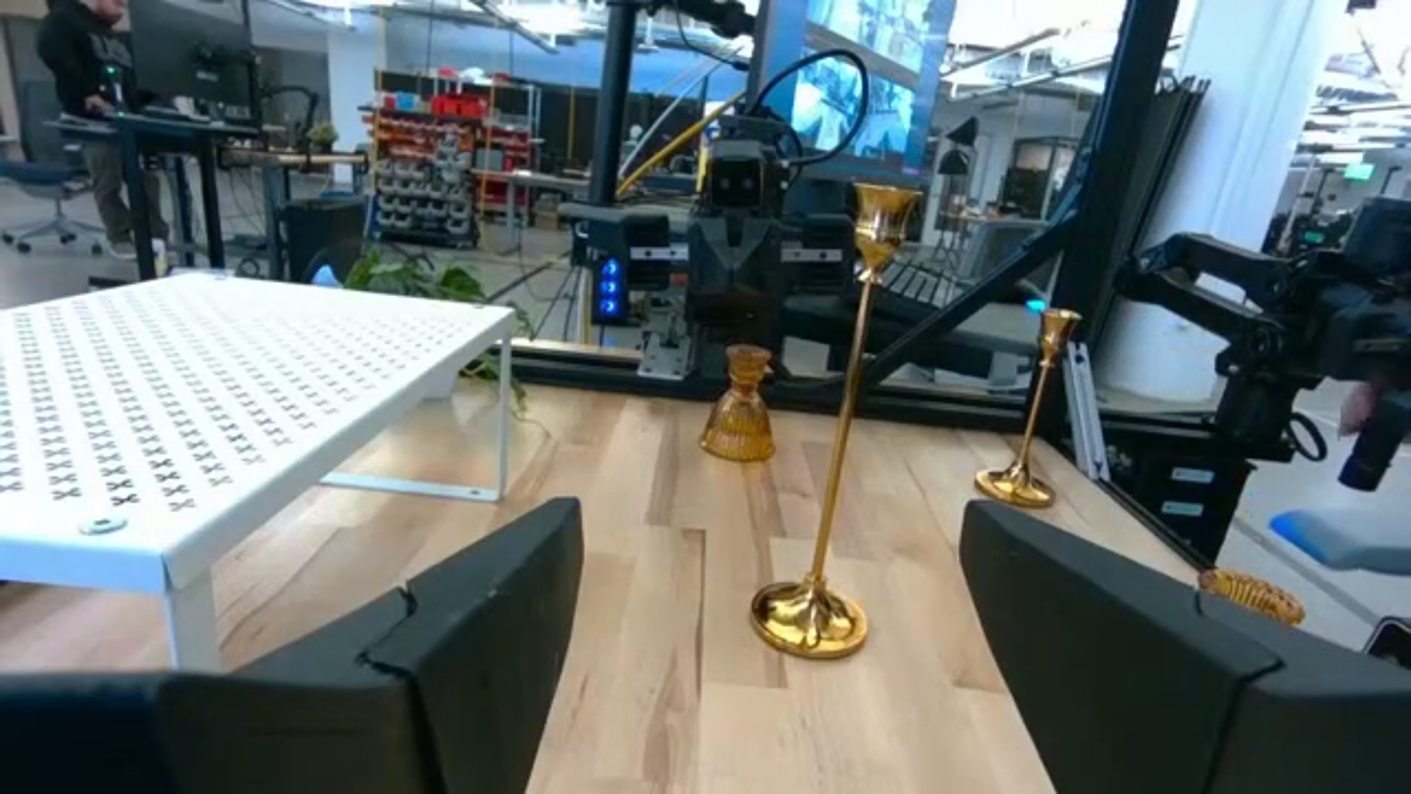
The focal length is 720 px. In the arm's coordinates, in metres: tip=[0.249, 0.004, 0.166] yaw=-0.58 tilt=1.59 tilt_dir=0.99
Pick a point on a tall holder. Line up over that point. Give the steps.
Tall holder: at (810, 620)
Where the gripper would land: below the image
Error right in the image: about 0.067 m
Error up in the image: about 0.255 m
Image right, in the arm's axes = (cos(yaw), sin(yaw)) = (cos(-0.58), sin(-0.58)) = (0.836, -0.548)
Image up, in the arm's axes = (-sin(yaw), cos(yaw)) = (0.548, 0.836)
Move = error right * image right + error up * image up = 0.067 * (0.836, -0.548) + 0.255 * (0.548, 0.836) = (0.196, 0.176) m
New position = tip + move = (0.249, 0.004) + (0.196, 0.176) = (0.445, 0.180) m
Distance to move = sqrt(0.196^2 + 0.176^2) = 0.263 m
Lined up to begin with (within 0.02 m)? 0.263 >= 0.02, so no
